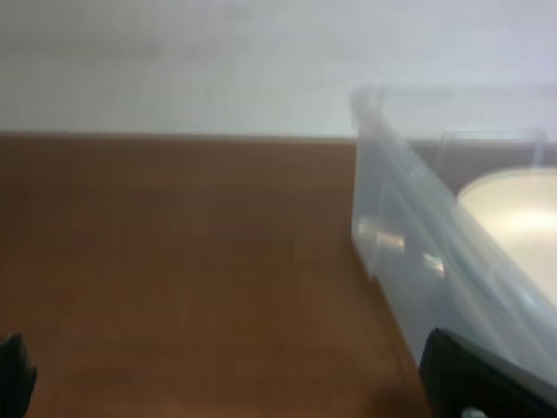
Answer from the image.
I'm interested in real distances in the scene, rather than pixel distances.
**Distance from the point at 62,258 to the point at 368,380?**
I get 27.8 centimeters.

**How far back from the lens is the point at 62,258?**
I'd say 35.8 centimeters.

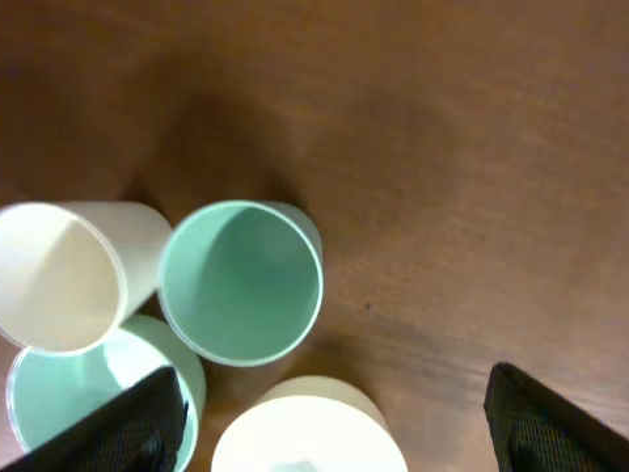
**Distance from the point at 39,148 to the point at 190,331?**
I get 17.4 centimeters.

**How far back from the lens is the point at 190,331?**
I'd say 21.0 centimeters.

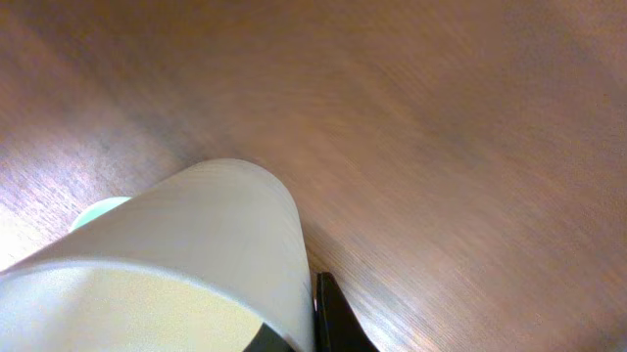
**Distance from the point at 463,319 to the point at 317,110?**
I get 21.8 centimeters.

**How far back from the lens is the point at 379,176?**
I'd say 24.9 centimeters.

